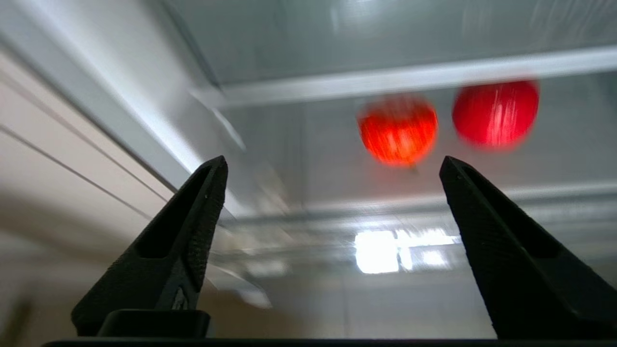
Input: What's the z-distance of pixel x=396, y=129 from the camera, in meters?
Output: 0.326m from the camera.
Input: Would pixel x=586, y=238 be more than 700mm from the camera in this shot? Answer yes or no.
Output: No.
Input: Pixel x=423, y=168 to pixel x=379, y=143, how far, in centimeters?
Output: That's roughly 6.9cm.
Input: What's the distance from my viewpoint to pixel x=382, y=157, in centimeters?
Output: The depth is 34.4cm.
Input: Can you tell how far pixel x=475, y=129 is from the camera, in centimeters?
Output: The camera is 32.5cm from pixel x=475, y=129.
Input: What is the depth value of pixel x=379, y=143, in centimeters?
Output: Its depth is about 33.6cm.
